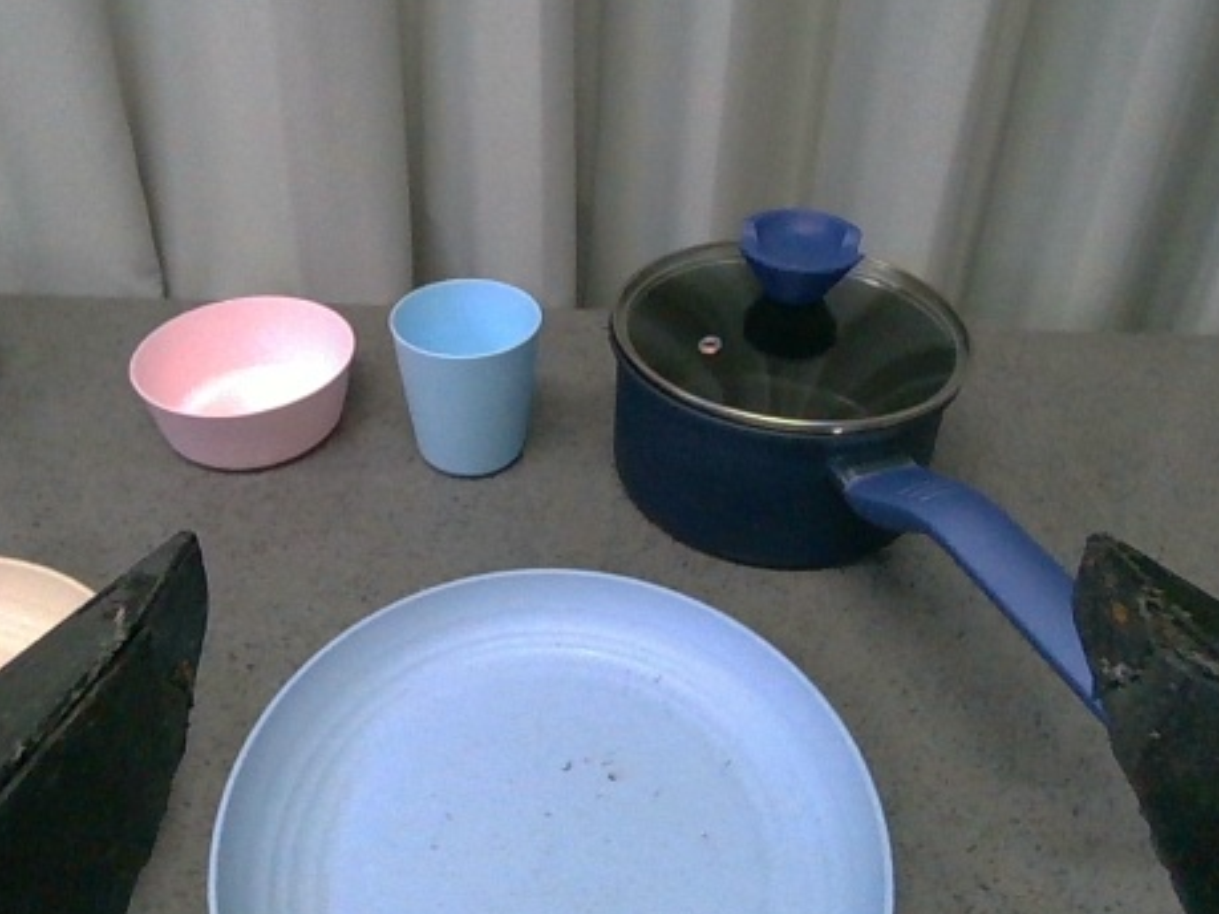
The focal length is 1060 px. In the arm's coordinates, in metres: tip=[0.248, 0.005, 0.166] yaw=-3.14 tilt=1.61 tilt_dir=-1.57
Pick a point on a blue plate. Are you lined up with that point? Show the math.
Blue plate: at (545, 774)
Where the gripper would land, going straight down: below the picture
Offset right in the picture ≈ -0.012 m
Offset up in the picture ≈ 0.194 m
Picture right, in the arm's axes = (cos(yaw), sin(yaw)) = (cos(-3.14), sin(-3.14)) = (-1.000, -0.002)
Picture up, in the arm's axes = (-sin(yaw), cos(yaw)) = (0.002, -1.000)
Move = offset right * picture right + offset up * picture up = -0.012 * (-1.000, -0.002) + 0.194 * (0.002, -1.000) = (0.012, -0.194) m
Target = tip + move = (0.248, 0.005) + (0.012, -0.194) = (0.260, -0.189) m
Length of the move = sqrt(0.012^2 + (-0.194)^2) = 0.194 m
Lined up (within 0.02 m)? 0.194 >= 0.02, so no
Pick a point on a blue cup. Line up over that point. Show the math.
Blue cup: at (471, 370)
Where the gripper would land, going straight down: below the picture
Offset right in the picture ≈ -0.044 m
Offset up in the picture ≈ 0.366 m
Picture right, in the arm's axes = (cos(yaw), sin(yaw)) = (cos(-3.14), sin(-3.14)) = (-1.000, -0.002)
Picture up, in the arm's axes = (-sin(yaw), cos(yaw)) = (0.002, -1.000)
Move = offset right * picture right + offset up * picture up = -0.044 * (-1.000, -0.002) + 0.366 * (0.002, -1.000) = (0.045, -0.366) m
Target = tip + move = (0.248, 0.005) + (0.045, -0.366) = (0.293, -0.361) m
Length of the move = sqrt(0.045^2 + (-0.366)^2) = 0.369 m
Lined up to begin with (within 0.02 m)? 0.369 >= 0.02, so no
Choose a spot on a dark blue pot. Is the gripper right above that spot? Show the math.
Dark blue pot: at (771, 445)
Where the gripper would land, going straight down: below the picture
Offset right in the picture ≈ 0.087 m
Offset up in the picture ≈ 0.300 m
Picture right, in the arm's axes = (cos(yaw), sin(yaw)) = (cos(-3.14), sin(-3.14)) = (-1.000, -0.002)
Picture up, in the arm's axes = (-sin(yaw), cos(yaw)) = (0.002, -1.000)
Move = offset right * picture right + offset up * picture up = 0.087 * (-1.000, -0.002) + 0.300 * (0.002, -1.000) = (-0.086, -0.300) m
Target = tip + move = (0.248, 0.005) + (-0.086, -0.300) = (0.162, -0.295) m
Length of the move = sqrt((-0.086)^2 + (-0.300)^2) = 0.312 m
Lined up (within 0.02 m)? 0.312 >= 0.02, so no
